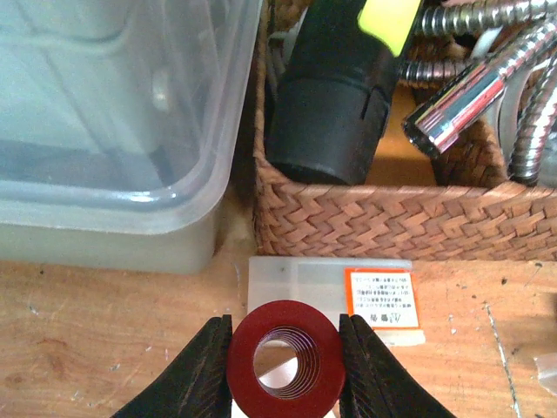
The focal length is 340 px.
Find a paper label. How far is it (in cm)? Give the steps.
Pixel: (379, 295)
Opposite edges: (346, 298), (414, 298)
Apparent size = 414 - 346 = 68 px
Real size ≈ 3.9 cm
Depth = focal length * real size / apparent size = 340 * 3.9 / 68 = 19.5 cm
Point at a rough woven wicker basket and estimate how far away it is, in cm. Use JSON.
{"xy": [484, 217], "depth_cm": 15.7}
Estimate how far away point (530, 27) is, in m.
0.15
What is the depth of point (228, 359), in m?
0.08
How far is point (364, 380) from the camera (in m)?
0.06
